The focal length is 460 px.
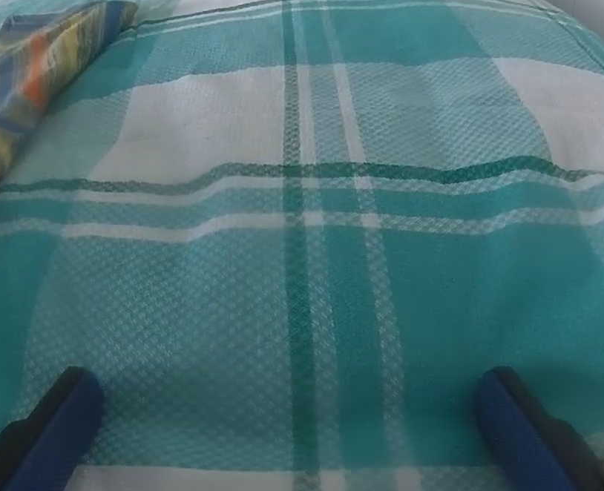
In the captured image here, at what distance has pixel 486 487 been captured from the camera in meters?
0.082

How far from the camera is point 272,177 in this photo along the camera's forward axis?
5.62 inches

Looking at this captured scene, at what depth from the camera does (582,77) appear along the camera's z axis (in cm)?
18.1

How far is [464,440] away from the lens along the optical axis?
9.0 cm

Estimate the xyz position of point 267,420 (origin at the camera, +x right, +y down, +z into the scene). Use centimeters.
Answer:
(-0.7, 3.8, 9.3)

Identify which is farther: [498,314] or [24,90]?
[24,90]

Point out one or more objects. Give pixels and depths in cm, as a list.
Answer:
- bed (354,193): 13.7 cm

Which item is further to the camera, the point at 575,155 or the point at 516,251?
the point at 575,155

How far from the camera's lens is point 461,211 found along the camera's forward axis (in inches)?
5.20

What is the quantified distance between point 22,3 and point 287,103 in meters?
0.386

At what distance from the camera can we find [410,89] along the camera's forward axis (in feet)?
0.574

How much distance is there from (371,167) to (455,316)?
5.7 centimetres

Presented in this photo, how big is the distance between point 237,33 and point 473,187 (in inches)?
6.25

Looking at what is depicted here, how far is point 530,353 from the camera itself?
0.101 metres

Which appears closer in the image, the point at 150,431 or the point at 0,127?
the point at 150,431

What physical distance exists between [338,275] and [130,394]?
0.060 m

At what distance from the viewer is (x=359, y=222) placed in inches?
5.10

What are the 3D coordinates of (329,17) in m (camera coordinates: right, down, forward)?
(0.016, -0.126, 0.231)
